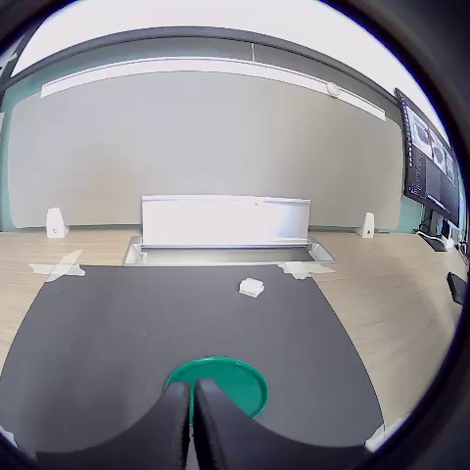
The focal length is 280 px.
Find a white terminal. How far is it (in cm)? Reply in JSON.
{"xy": [253, 287], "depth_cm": 34.1}
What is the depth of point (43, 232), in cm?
50.2
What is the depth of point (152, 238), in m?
0.491
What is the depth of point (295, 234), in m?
0.501
